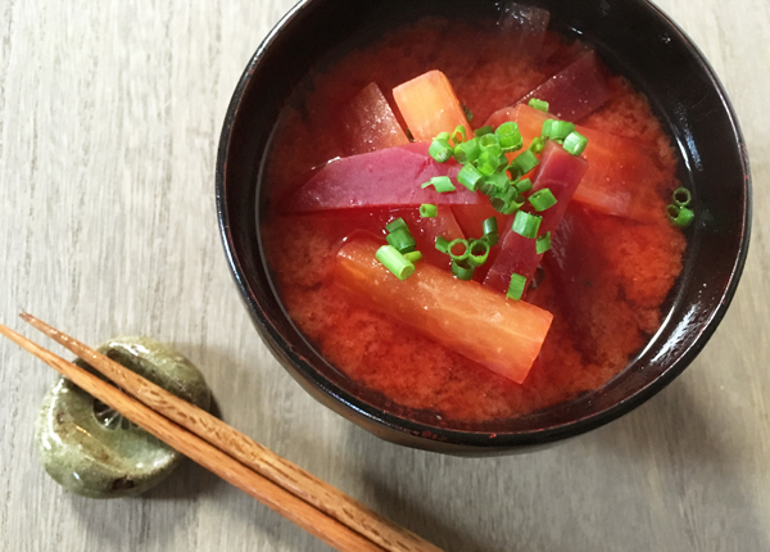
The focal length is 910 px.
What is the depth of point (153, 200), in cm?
25.8
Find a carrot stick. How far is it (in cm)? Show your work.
Pixel: (449, 310)
Edge pixels: (336, 261), (539, 351)
Size in the image = sqrt((539 - 336)^2 + (351 - 261)^2) = 222 px
Physical size: about 5.0 cm
Distance from the camera = focal length * physical size / size in the image = 910 * 5.0 / 222 = 20.5 cm
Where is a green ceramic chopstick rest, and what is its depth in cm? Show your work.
Pixel: (109, 435)
Edge pixels: (58, 482), (184, 357)
Size in the image = sqrt((184 - 58)^2 + (482 - 357)^2) = 177 px
Physical size: about 4.7 cm
Distance from the camera = focal length * physical size / size in the image = 910 * 4.7 / 177 = 24.2 cm
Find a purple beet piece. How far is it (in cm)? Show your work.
Pixel: (379, 181)
Edge pixels: (284, 202), (458, 171)
Size in the image = sqrt((458 - 284)^2 + (202 - 171)^2) = 177 px
Physical size: about 4.1 cm
Distance from the camera = focal length * physical size / size in the image = 910 * 4.1 / 177 = 21.1 cm
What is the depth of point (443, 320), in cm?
20.5
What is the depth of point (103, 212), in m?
0.258
